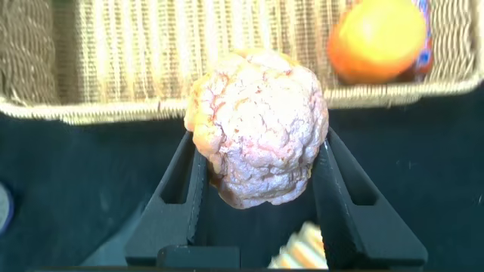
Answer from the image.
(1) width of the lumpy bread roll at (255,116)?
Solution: 1.9 in
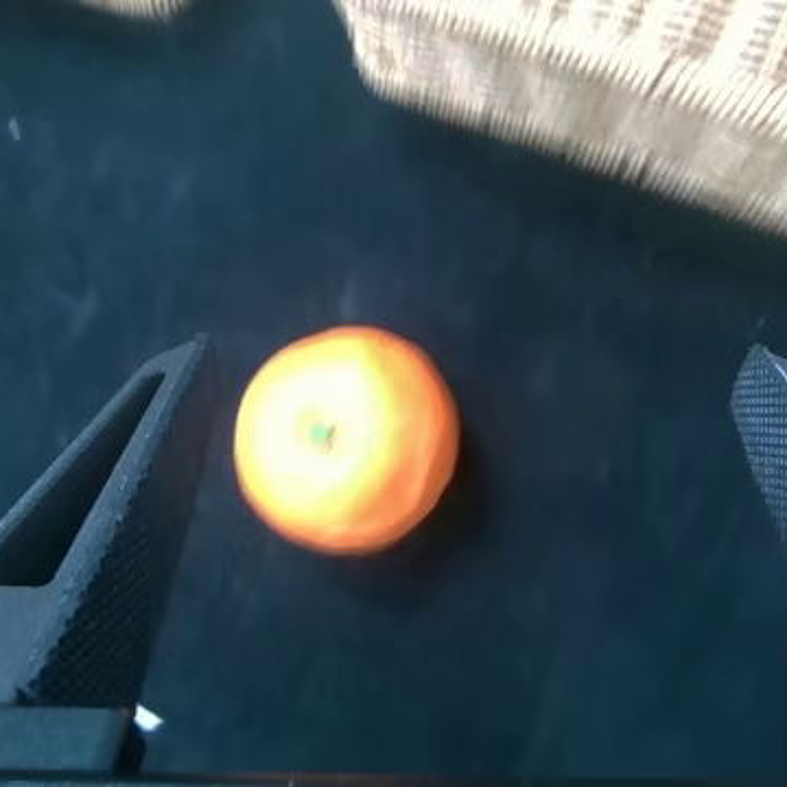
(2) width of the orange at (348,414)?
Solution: 2.9 in
